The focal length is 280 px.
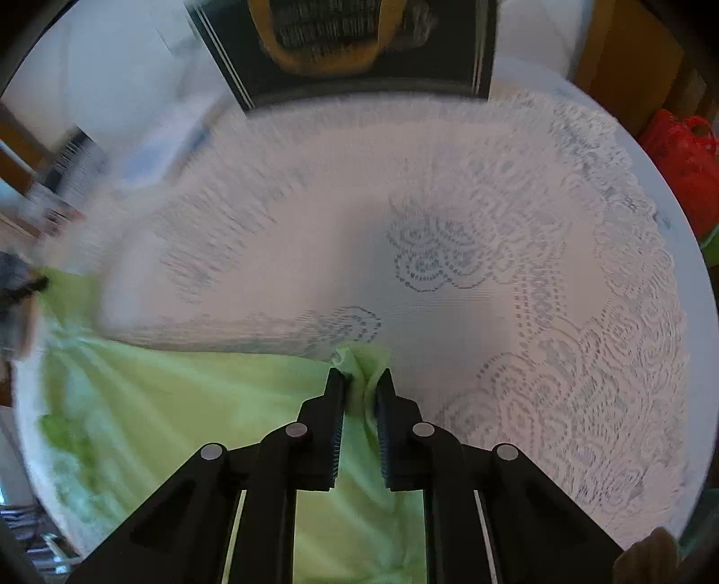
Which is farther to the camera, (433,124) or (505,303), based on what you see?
(433,124)

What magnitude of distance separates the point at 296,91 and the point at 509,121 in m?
0.220

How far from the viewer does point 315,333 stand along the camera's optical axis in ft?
0.565

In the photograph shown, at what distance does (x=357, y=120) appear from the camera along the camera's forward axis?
0.224m

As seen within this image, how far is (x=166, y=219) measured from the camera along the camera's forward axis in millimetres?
232

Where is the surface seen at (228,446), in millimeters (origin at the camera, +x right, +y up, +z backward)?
(-87, -96, -157)

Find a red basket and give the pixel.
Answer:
[682,157]

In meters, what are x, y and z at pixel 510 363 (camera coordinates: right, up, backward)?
(0.093, -0.035, -0.148)

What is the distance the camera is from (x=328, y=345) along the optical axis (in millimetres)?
169

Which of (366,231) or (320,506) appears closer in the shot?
(320,506)

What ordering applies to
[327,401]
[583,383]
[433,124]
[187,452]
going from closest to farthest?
1. [327,401]
2. [583,383]
3. [187,452]
4. [433,124]

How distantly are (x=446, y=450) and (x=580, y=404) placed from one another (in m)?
0.140

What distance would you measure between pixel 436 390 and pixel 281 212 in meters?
0.169

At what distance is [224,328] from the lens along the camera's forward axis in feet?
0.603

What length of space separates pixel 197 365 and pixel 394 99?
30.4 cm

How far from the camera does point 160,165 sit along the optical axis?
0.255m

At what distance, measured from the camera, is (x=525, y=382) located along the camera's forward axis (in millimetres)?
143

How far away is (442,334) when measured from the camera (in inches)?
6.29

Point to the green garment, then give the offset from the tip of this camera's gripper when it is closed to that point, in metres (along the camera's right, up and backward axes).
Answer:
(189,404), offset (-0.123, -0.035, -0.039)

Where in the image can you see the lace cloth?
(516,279)
